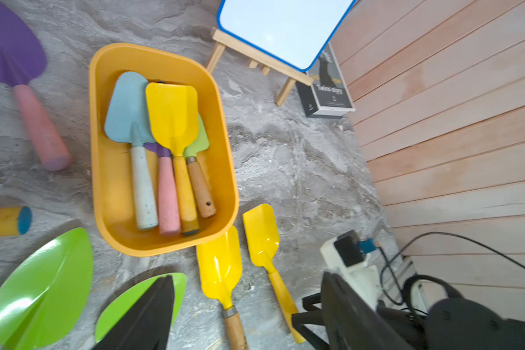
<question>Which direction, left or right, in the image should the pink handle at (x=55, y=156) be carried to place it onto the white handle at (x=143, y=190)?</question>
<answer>right</answer>
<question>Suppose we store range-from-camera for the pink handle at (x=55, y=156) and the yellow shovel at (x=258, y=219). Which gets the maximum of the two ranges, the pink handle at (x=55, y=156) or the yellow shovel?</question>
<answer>the yellow shovel</answer>
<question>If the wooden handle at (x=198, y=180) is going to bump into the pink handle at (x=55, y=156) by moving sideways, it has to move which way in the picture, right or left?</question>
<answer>left</answer>
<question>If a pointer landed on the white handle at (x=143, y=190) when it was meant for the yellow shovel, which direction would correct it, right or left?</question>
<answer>right</answer>
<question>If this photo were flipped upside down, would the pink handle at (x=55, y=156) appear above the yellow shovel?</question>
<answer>no</answer>
